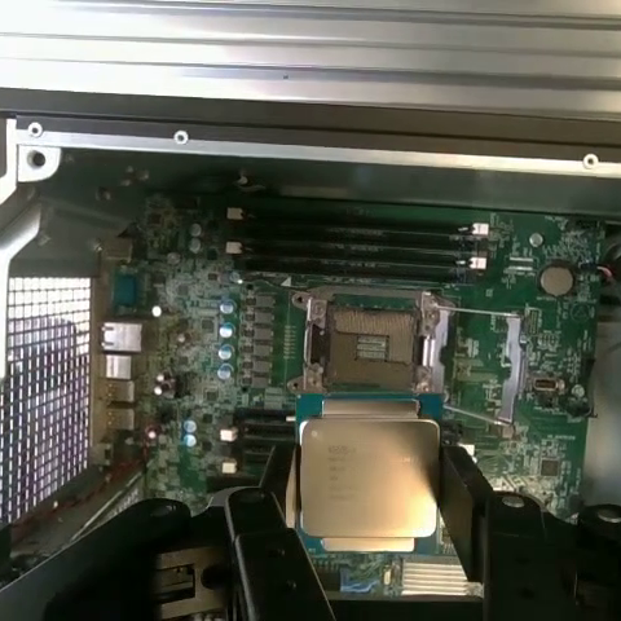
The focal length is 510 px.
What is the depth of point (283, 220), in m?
0.322
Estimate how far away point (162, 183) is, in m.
0.300
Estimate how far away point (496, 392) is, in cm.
33.2
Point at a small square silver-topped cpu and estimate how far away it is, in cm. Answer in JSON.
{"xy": [369, 484], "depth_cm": 14.4}
